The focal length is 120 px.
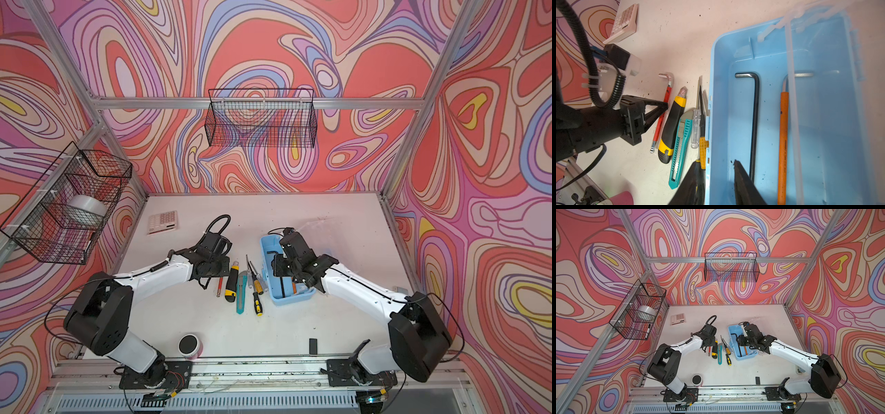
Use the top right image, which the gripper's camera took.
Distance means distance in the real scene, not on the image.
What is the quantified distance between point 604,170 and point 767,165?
0.479 meters

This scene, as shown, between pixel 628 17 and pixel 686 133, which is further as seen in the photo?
pixel 628 17

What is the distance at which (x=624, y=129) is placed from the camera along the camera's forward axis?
0.193 meters

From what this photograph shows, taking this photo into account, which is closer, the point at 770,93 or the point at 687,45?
the point at 770,93

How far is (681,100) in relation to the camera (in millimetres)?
265

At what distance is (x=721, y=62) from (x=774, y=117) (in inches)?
4.94

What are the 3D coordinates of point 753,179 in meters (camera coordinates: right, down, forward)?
(0.065, 0.119, 0.188)

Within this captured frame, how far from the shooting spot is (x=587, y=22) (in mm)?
468

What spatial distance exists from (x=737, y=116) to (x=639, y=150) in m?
0.283

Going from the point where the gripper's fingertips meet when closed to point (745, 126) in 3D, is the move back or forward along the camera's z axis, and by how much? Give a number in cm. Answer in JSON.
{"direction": "forward", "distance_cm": 11.4}

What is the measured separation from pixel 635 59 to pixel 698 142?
0.183 m

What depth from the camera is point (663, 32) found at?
34.8 cm

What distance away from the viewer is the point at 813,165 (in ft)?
0.535

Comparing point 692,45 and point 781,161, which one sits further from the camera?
point 692,45

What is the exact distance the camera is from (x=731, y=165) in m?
0.208

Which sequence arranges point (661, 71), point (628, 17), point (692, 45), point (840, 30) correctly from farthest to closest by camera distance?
point (628, 17) → point (661, 71) → point (692, 45) → point (840, 30)

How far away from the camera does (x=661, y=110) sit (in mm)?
269

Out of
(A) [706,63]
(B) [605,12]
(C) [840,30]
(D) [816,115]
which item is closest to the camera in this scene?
(C) [840,30]

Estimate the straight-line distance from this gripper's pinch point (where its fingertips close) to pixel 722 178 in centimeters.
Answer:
11.2

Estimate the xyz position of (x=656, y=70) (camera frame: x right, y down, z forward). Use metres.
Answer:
(-0.166, -0.087, 0.334)

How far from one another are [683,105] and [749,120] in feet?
0.488

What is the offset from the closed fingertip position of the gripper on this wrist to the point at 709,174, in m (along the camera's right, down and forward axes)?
(-0.005, 0.038, 0.056)

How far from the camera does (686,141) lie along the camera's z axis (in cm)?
24.7

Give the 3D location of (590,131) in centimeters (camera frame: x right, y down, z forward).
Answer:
(-16.9, 3.7, 15.7)

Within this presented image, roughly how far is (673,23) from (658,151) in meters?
0.329

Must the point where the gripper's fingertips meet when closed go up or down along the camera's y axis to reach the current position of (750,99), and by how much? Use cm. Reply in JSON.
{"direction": "up", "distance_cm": 5.5}

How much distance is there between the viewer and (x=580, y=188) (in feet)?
1.281
